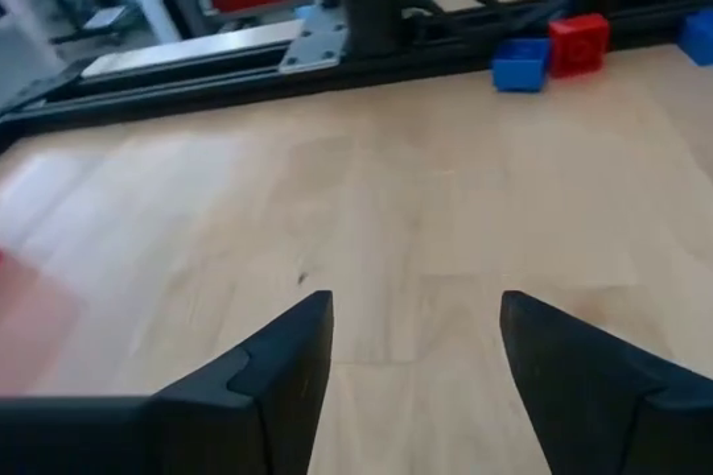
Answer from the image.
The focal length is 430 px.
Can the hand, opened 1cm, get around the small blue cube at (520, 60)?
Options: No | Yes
No
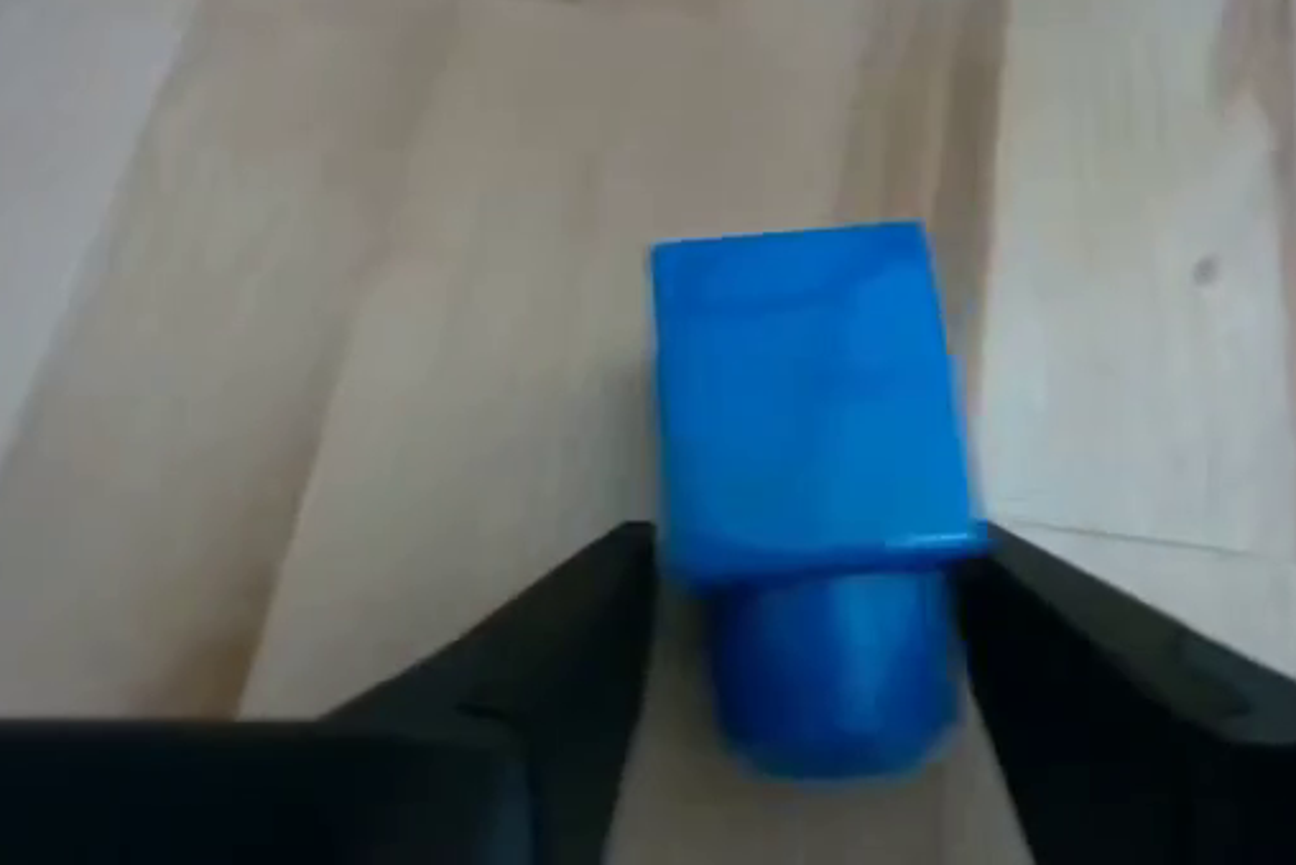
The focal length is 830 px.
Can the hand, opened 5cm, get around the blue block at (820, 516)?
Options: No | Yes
Yes
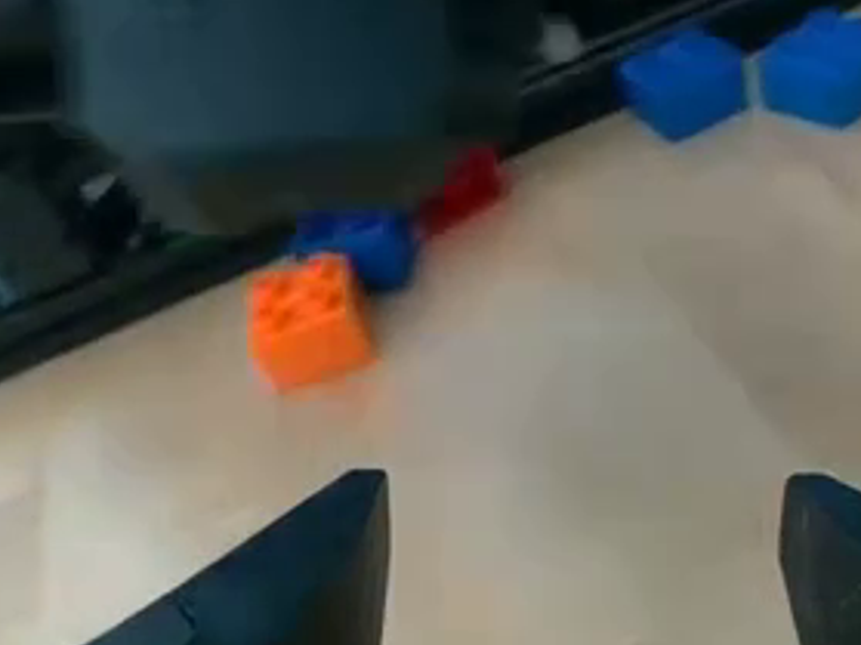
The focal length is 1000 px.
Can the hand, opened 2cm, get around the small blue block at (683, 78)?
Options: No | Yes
No
